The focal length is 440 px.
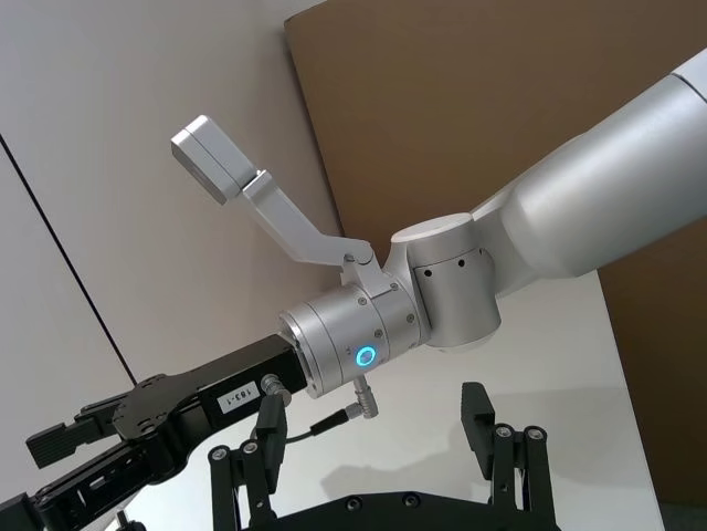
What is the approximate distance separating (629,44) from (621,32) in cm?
2.0

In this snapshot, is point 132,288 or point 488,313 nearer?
point 488,313

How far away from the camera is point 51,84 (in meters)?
0.452

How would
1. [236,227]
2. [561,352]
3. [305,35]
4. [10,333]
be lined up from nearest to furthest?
[10,333] < [561,352] < [236,227] < [305,35]

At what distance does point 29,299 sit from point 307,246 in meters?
0.325

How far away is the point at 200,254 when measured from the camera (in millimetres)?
613

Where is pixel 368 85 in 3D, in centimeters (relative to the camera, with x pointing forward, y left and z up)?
(76.1, -2.4, 30.4)

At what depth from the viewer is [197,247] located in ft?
1.995

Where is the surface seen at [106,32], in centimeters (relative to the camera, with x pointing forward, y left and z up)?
(51.0, 29.4, 26.8)

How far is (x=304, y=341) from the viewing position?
0.247 metres

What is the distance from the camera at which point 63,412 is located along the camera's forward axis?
1.406 ft

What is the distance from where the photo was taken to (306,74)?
796mm

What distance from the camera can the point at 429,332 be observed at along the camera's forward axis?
287 mm

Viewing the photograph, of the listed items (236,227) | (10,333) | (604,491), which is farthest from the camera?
(236,227)

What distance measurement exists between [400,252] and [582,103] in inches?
21.06

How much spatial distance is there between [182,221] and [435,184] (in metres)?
0.440

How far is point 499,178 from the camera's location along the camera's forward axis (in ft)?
2.452

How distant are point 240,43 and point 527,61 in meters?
0.463

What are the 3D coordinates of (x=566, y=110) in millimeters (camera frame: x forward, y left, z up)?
(665, -325, 229)

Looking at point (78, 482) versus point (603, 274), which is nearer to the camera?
point (78, 482)

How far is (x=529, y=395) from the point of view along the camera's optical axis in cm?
47.4

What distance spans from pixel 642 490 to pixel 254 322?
0.535m

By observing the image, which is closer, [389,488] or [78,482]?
[78,482]
